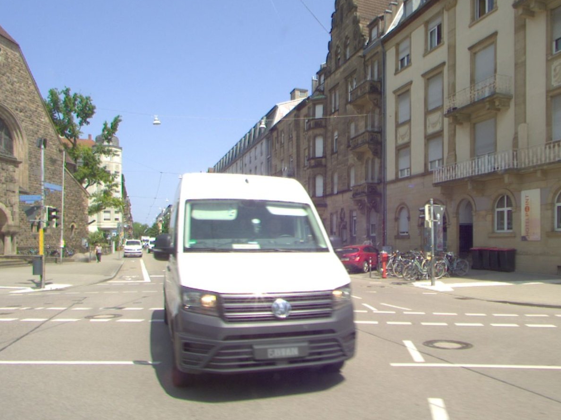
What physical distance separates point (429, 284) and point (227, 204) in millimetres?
14048

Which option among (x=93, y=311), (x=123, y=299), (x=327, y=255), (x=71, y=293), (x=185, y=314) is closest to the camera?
(x=185, y=314)

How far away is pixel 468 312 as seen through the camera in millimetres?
10946

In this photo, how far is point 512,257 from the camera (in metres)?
20.5

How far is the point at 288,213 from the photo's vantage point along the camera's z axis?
20.5 feet

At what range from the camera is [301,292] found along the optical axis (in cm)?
484

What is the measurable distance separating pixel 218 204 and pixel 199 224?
0.78m

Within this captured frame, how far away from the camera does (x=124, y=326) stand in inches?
359

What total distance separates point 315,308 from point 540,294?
1233 centimetres

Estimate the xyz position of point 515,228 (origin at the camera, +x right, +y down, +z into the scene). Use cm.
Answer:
(1102, 82, 2084)

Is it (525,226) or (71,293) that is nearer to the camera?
(71,293)

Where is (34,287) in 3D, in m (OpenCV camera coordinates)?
(-9.85, 3.05, 19.71)

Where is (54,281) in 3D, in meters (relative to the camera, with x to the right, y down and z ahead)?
(-9.92, 3.10, 21.56)

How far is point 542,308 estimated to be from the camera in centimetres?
1195

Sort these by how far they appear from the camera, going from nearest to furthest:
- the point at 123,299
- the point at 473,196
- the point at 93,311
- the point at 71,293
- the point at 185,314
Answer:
the point at 185,314 < the point at 93,311 < the point at 123,299 < the point at 71,293 < the point at 473,196

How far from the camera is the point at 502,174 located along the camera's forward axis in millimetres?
20623

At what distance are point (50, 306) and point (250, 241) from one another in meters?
8.97

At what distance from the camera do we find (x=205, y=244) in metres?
5.63

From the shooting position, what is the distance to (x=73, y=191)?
53.8 meters

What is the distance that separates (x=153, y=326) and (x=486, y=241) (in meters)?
18.8

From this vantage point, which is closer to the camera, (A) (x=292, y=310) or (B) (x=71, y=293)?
(A) (x=292, y=310)

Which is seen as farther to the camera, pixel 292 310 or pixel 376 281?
pixel 376 281

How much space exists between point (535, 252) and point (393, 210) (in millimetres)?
12738
